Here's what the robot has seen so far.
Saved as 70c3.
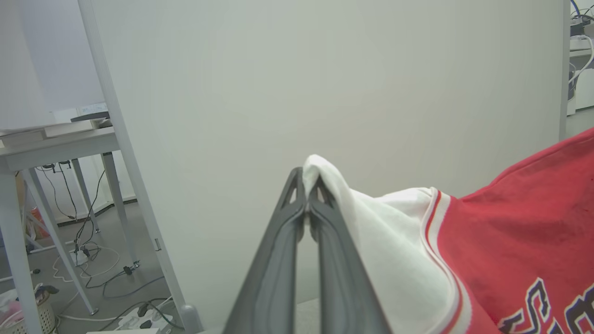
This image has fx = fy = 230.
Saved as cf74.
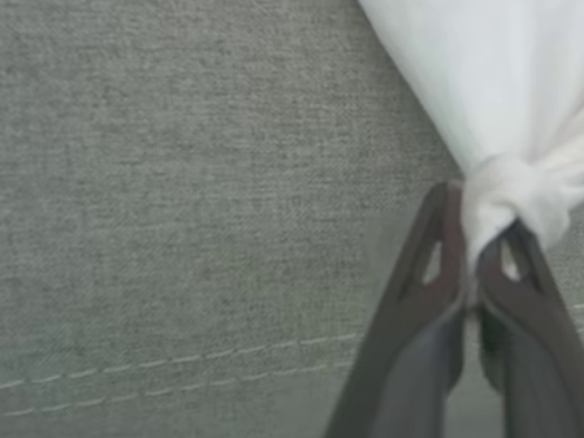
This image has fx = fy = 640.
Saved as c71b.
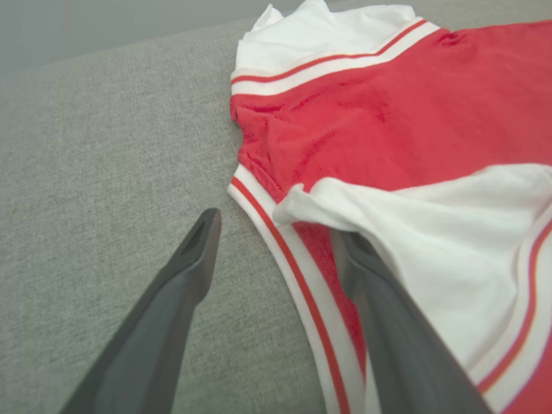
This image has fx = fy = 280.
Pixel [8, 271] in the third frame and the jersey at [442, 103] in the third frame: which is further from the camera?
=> the jersey at [442, 103] in the third frame
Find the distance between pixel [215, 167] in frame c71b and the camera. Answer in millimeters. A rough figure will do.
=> 150 mm
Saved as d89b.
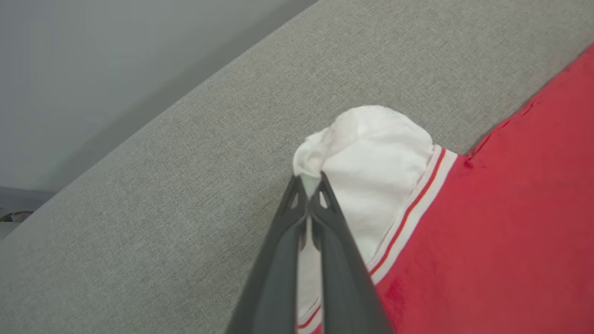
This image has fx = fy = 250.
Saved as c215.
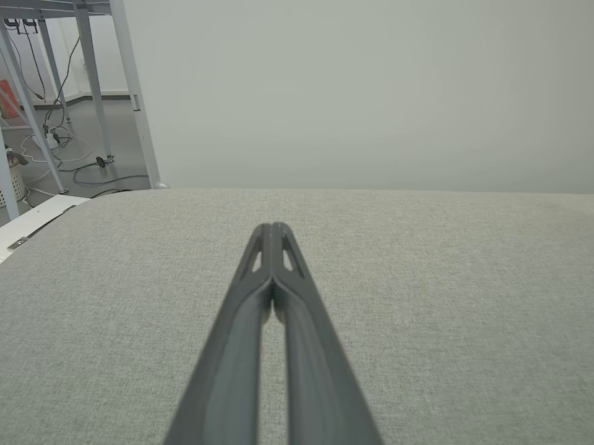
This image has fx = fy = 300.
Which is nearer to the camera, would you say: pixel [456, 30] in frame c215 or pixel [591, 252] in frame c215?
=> pixel [591, 252] in frame c215
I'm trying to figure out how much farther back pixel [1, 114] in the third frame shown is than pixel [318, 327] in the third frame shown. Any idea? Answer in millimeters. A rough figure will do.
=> 63 mm
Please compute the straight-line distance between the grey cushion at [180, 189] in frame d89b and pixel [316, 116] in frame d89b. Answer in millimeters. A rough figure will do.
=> 125 mm
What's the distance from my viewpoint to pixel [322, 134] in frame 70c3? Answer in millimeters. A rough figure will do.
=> 562 mm
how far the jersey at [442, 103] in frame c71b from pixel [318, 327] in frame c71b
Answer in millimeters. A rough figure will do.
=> 148 mm
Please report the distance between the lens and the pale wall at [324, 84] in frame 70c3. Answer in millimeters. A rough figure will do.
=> 541 mm
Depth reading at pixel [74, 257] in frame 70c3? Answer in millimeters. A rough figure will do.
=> 1477 mm
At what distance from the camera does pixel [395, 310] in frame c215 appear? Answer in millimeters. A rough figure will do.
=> 265 mm
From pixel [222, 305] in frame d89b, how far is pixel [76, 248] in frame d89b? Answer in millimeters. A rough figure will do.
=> 130 mm
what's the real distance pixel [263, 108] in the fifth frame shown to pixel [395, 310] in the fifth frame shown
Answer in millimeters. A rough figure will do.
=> 494 mm
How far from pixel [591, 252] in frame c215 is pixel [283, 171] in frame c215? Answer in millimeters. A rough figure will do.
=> 514 mm
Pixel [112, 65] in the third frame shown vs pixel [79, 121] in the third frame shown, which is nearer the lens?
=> pixel [79, 121] in the third frame shown
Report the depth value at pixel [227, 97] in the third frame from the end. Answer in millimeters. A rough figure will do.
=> 178 mm
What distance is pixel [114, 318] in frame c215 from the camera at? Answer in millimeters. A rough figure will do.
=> 244 mm
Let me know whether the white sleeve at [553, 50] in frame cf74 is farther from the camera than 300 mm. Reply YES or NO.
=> NO
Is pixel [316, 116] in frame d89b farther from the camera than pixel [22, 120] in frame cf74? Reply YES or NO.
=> YES
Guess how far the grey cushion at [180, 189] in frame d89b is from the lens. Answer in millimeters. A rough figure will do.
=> 195 mm
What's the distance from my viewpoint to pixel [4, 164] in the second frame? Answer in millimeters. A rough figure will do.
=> 141 mm
